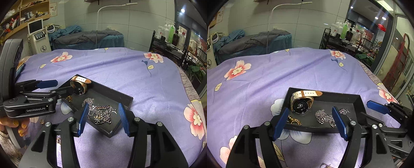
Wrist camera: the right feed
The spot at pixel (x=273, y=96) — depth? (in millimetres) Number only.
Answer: 211
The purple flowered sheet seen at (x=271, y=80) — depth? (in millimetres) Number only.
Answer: 226
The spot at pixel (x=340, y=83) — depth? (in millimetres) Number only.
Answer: 284
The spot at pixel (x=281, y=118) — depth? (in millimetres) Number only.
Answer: 84
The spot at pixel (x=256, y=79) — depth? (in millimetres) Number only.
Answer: 213
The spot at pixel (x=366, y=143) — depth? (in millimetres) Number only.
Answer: 50
